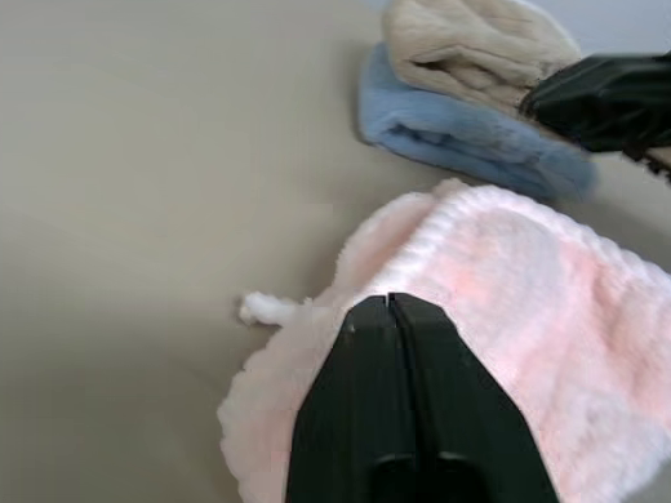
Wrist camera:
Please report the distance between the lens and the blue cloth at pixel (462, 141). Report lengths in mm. 308mm
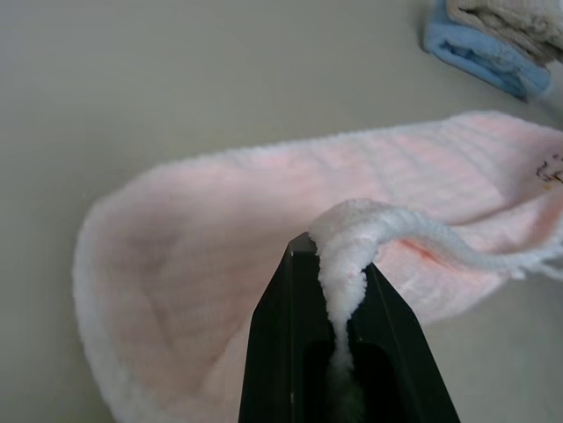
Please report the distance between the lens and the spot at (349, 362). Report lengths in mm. 61mm
